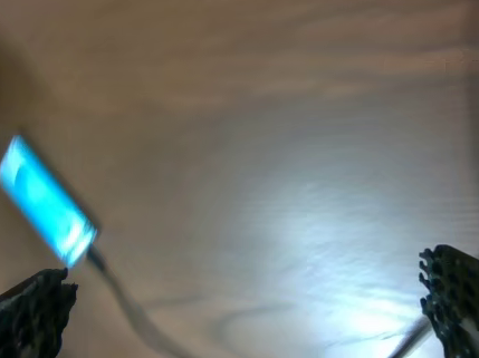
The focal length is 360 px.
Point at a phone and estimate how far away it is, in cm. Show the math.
Location: (38, 194)
Opposite edges: (5, 153), (84, 251)
Size in the image = √((84 - 5)² + (251 - 153)²) = 126 px
Real size ≈ 14.4 cm
Distance from the camera = focal length · real size / size in the image = 360 · 14.4 / 126 = 41.1 cm
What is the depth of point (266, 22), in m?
0.265
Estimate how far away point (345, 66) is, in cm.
25.0
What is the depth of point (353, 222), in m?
0.273
